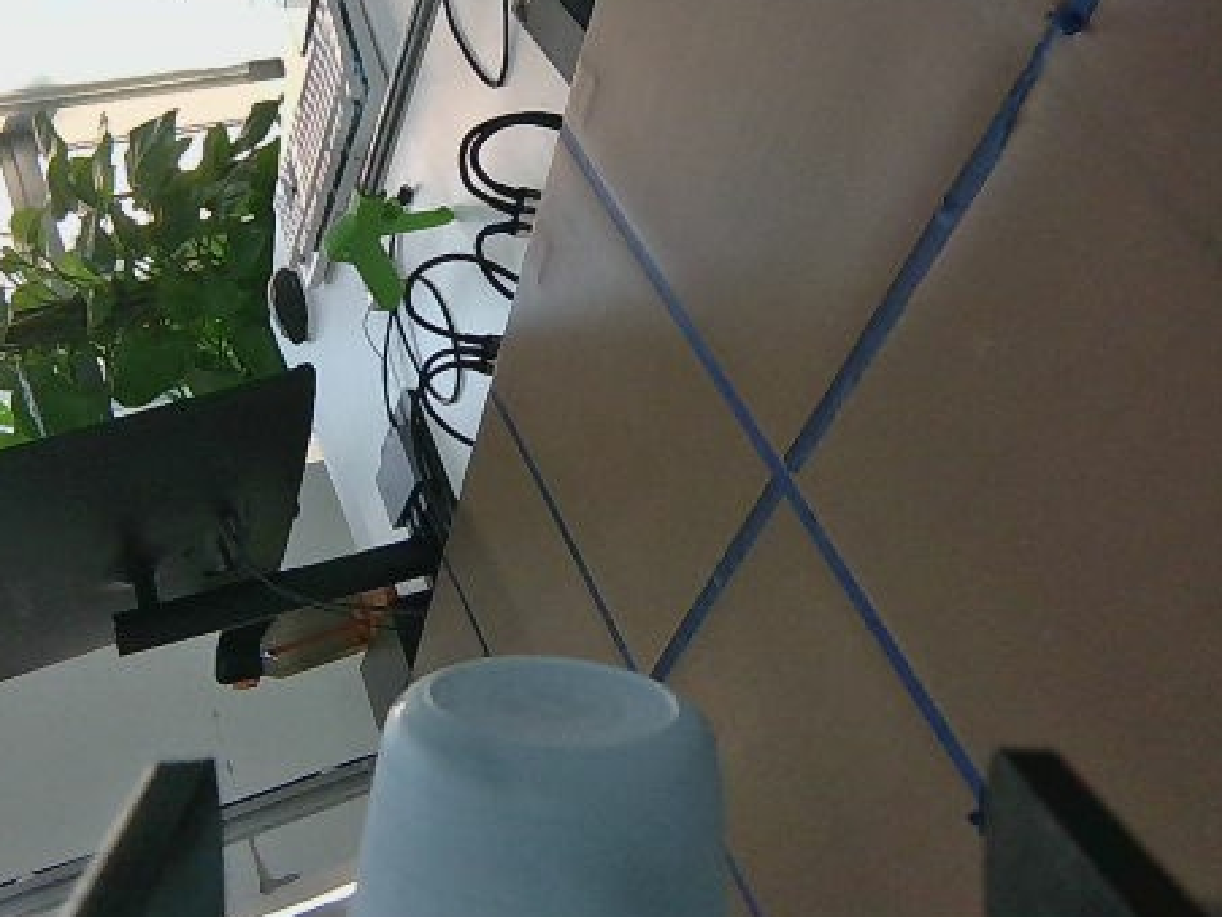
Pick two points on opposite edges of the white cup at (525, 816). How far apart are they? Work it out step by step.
Real size ≈ 6.0 cm
Edges: (369, 816), (720, 816)
Size in pixels = 720 - 369 = 351 px
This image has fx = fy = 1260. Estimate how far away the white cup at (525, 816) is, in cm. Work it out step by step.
Depth = focal length × real size / size in pixels = 1260 × 6.0 / 351 = 21.5 cm
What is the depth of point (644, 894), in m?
0.195
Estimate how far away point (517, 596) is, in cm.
91.6
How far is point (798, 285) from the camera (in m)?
0.528
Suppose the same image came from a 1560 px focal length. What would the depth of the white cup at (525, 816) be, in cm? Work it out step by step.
Depth = focal length × real size / size in pixels = 1560 × 6.0 / 351 = 26.7 cm
